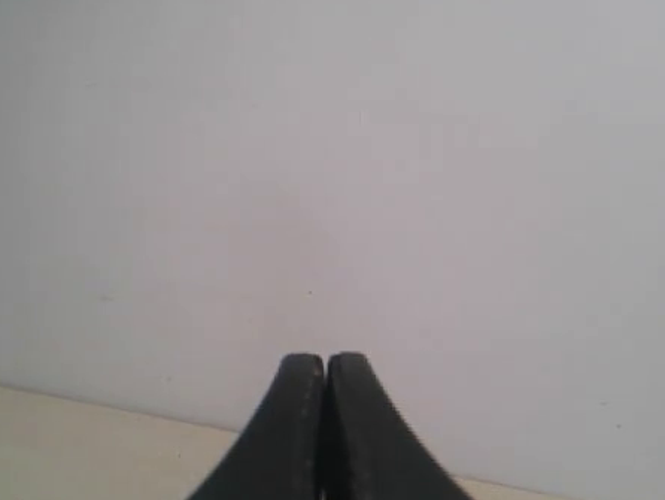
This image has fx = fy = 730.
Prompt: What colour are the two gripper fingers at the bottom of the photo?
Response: The gripper fingers are dark grey, close to black.

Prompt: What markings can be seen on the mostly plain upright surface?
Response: A few tiny dark specks

Prompt: Let me know the depth of the spot at pixel x=248, y=284.
Response: 74.1 centimetres.

Prompt: How far away does the pale wall seen at x=369, y=99 sit from the point where this was shot?
Response: 65.2 centimetres.

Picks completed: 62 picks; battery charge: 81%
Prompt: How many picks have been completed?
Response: 62 picks have been completed.

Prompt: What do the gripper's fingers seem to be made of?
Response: Plastic or rubber

